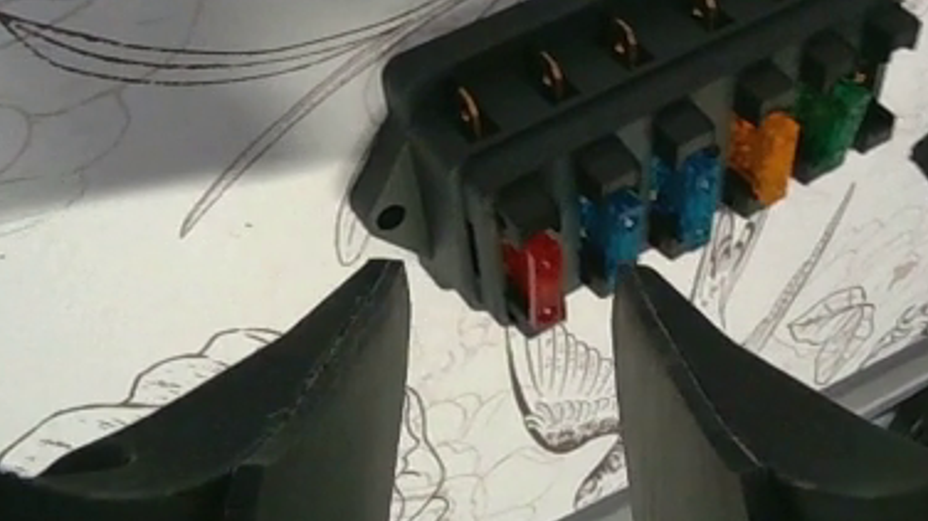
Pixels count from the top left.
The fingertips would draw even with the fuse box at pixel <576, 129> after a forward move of 19 mm.
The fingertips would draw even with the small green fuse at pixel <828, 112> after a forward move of 36 mm.
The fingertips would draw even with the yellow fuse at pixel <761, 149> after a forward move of 27 mm.
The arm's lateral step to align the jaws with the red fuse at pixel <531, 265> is 8 mm right.
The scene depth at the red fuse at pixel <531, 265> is 152 mm.
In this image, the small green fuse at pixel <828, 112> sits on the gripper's right.
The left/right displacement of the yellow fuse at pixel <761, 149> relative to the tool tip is 48 mm right.
